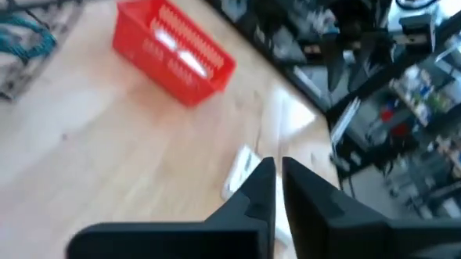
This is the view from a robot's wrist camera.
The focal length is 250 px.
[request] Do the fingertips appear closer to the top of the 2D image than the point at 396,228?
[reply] Yes.
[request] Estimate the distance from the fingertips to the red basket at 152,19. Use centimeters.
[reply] 35.0 centimeters.
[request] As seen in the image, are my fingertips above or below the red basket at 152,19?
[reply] Below.
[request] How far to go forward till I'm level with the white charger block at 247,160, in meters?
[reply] 0.205 meters.
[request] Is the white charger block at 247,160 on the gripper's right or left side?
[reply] Left.
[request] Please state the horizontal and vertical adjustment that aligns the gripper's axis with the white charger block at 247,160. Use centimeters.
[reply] 1.7 centimeters left, 11.1 centimeters down.
